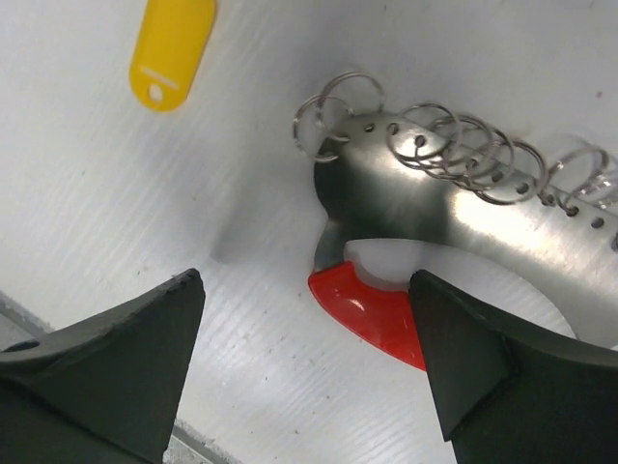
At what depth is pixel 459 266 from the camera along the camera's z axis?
5.73 inches

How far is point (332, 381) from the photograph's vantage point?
0.568ft

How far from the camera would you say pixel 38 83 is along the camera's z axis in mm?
140

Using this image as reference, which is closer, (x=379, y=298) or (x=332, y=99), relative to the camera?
(x=332, y=99)

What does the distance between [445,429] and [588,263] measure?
3.27 inches

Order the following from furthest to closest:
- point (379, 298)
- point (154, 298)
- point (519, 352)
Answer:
point (379, 298), point (154, 298), point (519, 352)

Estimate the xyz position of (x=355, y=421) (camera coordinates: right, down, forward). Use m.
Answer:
(0.022, 0.090, 0.180)

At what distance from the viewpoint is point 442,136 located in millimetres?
129

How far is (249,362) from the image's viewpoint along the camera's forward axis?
17.5 centimetres

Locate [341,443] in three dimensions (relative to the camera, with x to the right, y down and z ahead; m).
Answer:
(0.015, 0.104, 0.186)

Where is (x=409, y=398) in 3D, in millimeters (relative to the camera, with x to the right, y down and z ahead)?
(46, 75, 171)

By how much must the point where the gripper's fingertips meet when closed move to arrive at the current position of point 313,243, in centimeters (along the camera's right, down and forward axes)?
(0.3, -1.4, 0.0)

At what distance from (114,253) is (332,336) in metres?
0.10

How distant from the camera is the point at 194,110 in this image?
136mm

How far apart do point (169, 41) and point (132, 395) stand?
110 mm

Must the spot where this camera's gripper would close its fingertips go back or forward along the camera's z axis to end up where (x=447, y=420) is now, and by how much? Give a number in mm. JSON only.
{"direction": "back", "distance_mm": 37}

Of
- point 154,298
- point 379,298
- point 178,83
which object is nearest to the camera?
point 154,298

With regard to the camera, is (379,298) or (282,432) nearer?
(379,298)

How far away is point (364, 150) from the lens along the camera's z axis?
13.4 centimetres

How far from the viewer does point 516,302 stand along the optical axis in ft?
0.49

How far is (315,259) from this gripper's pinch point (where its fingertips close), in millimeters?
9

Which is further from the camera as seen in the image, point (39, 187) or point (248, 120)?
point (39, 187)

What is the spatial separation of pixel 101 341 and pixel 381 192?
0.10 metres

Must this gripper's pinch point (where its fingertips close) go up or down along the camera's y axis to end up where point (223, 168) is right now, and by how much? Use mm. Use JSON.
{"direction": "up", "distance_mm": 43}

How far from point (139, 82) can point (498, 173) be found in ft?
0.43

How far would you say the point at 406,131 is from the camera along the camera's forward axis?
13.0cm

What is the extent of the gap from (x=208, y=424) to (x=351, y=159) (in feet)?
0.50
